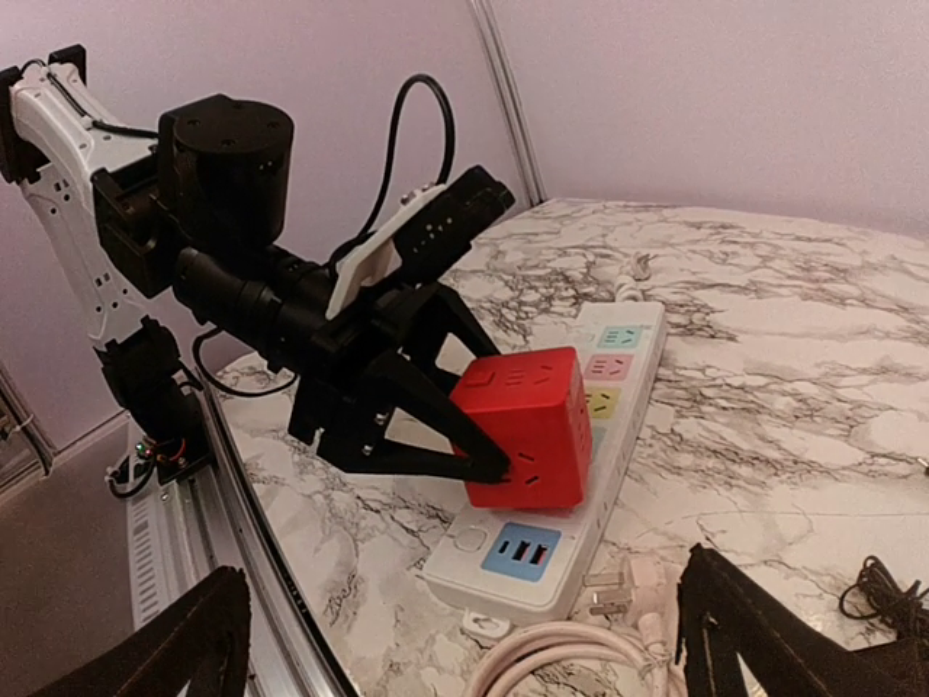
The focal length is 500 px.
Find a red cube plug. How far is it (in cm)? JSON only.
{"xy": [524, 398], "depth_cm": 22.2}
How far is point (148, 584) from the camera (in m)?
0.326
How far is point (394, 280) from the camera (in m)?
0.247
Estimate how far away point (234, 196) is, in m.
0.201
